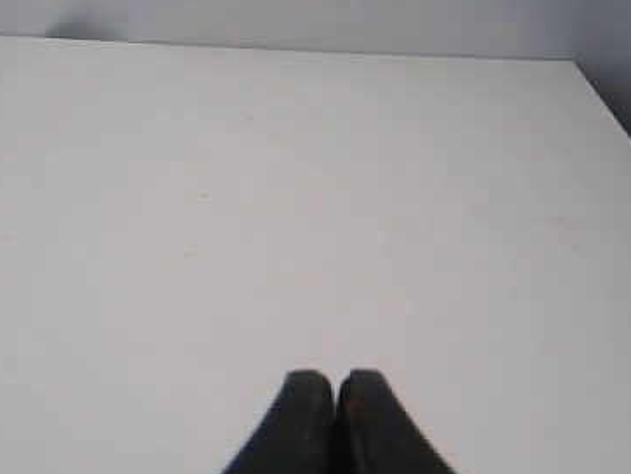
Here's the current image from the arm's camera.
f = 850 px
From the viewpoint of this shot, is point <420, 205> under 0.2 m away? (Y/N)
N

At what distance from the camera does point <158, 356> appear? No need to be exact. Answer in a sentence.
The depth is 0.36 m.

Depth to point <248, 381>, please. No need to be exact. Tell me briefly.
About 0.35 m.

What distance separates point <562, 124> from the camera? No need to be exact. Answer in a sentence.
The camera is 0.58 m from point <562, 124>.

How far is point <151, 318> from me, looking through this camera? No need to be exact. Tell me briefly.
0.38 m.

